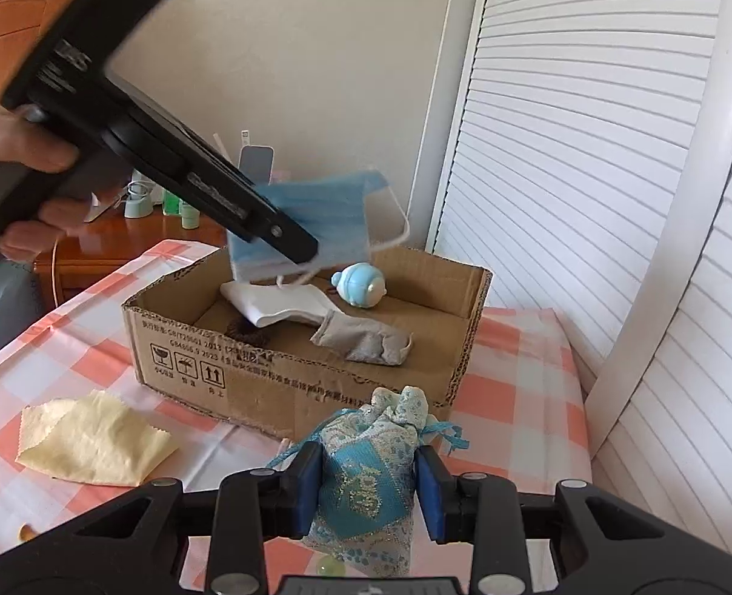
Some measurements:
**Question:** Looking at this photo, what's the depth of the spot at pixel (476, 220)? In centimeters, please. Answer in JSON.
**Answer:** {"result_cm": 83.7}

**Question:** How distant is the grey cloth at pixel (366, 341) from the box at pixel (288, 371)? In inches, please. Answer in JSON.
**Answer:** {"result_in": 4.3}

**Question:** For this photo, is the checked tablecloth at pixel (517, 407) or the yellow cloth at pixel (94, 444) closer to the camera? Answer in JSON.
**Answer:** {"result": "yellow cloth"}

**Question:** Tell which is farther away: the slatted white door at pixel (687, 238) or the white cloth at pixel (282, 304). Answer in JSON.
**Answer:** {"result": "white cloth"}

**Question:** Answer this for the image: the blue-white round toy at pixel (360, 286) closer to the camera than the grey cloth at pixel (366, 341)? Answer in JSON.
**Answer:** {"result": false}

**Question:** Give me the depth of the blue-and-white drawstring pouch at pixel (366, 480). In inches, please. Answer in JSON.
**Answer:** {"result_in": 5.0}

